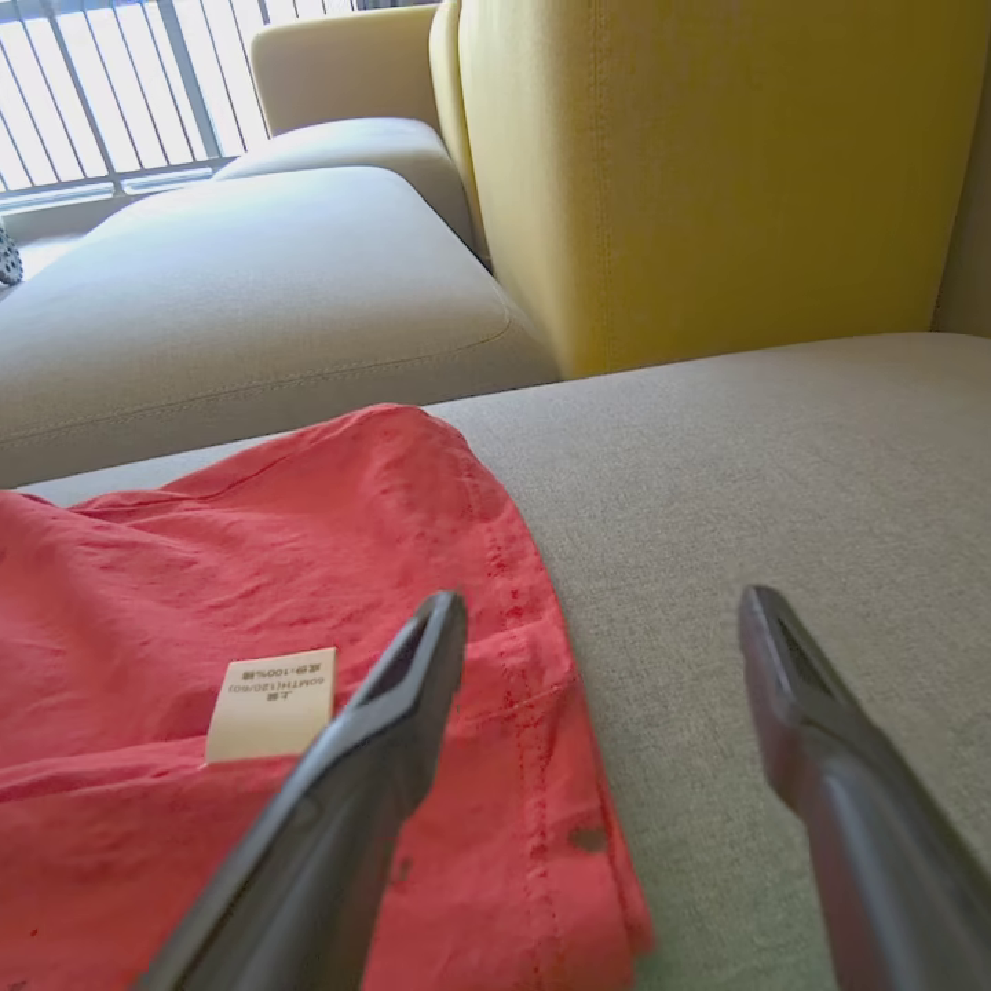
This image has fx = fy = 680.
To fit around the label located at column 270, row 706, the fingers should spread 2.8 cm.
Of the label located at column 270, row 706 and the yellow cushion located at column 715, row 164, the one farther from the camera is the yellow cushion.
